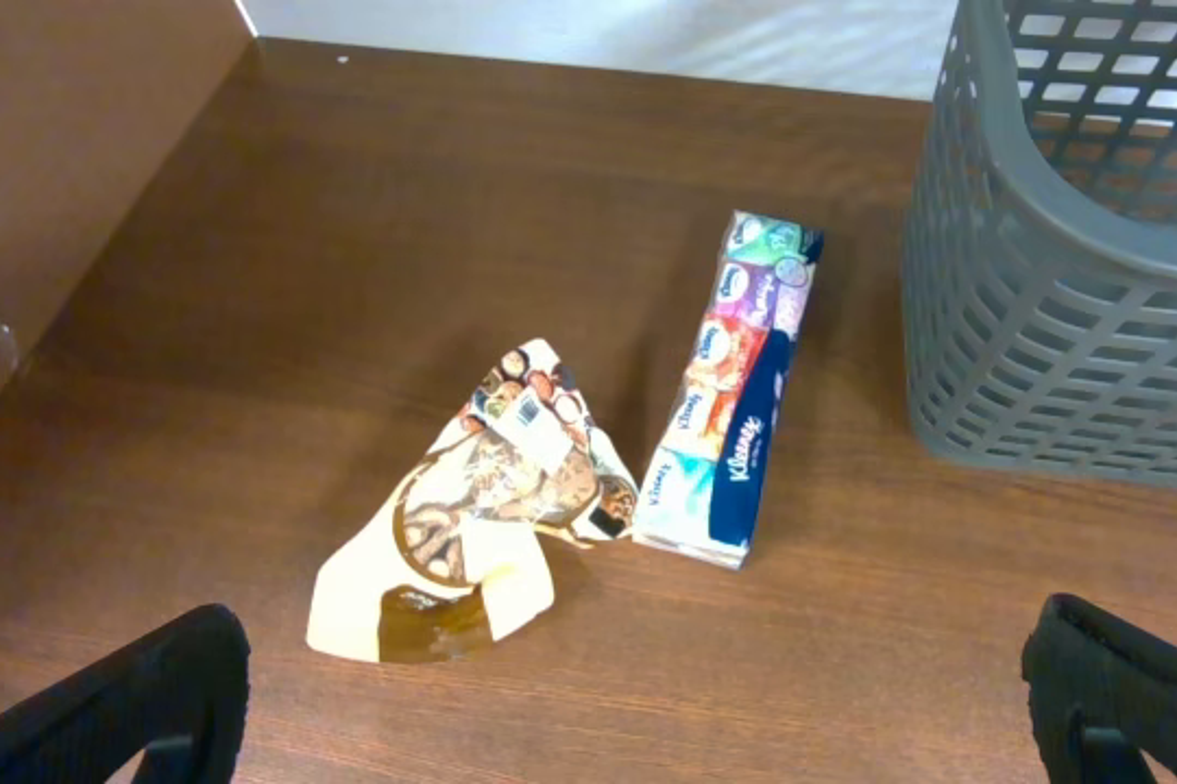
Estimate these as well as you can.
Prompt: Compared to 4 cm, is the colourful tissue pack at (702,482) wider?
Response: yep

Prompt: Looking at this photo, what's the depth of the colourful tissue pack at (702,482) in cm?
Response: 44.0 cm

